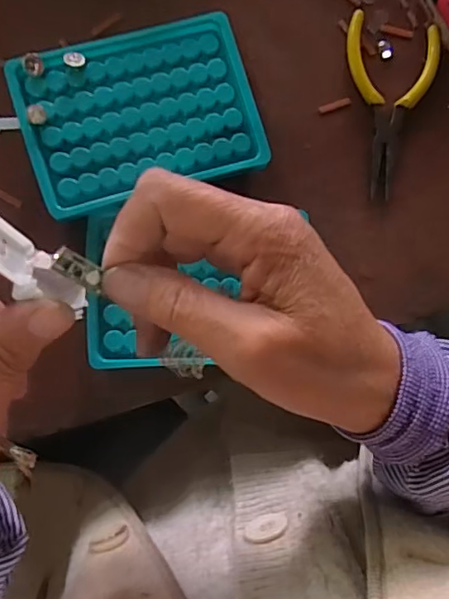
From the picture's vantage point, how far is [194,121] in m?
0.34

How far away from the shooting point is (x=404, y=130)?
0.36 m

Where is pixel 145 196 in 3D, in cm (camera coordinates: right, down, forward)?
(-2.8, -3.6, 19.9)

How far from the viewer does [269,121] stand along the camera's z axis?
370 mm

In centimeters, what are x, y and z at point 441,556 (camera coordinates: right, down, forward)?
(9.4, 11.1, 22.8)

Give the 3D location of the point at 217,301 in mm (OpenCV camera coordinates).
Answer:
(-2, 1, 200)

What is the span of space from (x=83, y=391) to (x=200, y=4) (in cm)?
26.0

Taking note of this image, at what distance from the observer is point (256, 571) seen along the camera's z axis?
27.1cm

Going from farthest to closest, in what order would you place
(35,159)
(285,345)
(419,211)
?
1. (419,211)
2. (35,159)
3. (285,345)

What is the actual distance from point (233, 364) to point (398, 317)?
19.4 centimetres

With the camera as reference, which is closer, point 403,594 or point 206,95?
point 403,594

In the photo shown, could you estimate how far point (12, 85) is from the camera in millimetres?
334

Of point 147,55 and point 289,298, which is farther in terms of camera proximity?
point 147,55

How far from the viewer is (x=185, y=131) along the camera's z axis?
1.117 feet

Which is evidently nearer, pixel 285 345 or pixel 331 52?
pixel 285 345

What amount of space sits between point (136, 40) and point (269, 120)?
9.3 cm

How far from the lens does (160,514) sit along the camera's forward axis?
0.35 meters

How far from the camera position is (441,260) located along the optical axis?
36.5 cm

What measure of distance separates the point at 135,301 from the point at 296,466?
7.60 inches

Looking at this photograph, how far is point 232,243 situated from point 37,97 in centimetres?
20.4

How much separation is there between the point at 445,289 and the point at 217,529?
21.2 cm

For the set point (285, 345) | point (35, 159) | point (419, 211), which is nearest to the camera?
point (285, 345)

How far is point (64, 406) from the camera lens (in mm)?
325
